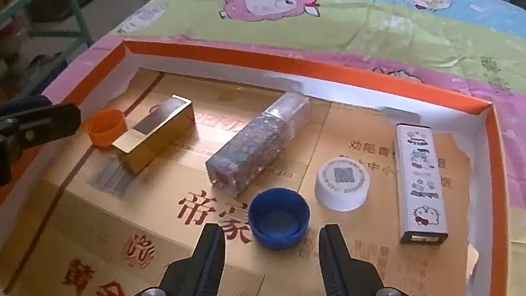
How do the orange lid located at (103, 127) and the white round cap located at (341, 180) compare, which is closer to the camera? Between the orange lid located at (103, 127) and the white round cap located at (341, 180), the one more in the foreground is the white round cap.
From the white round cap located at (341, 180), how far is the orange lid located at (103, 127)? Straight-line distance, the white round cap located at (341, 180) to the orange lid located at (103, 127): 0.169 m.
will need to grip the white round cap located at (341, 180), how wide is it To fit around the white round cap located at (341, 180), the fingers should spread 0.028 m.
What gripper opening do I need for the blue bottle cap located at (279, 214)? A gripper closing on the blue bottle cap located at (279, 214) needs an opening of about 0.030 m.
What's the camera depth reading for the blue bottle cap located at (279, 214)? The blue bottle cap located at (279, 214) lies at roughly 0.168 m from the camera.
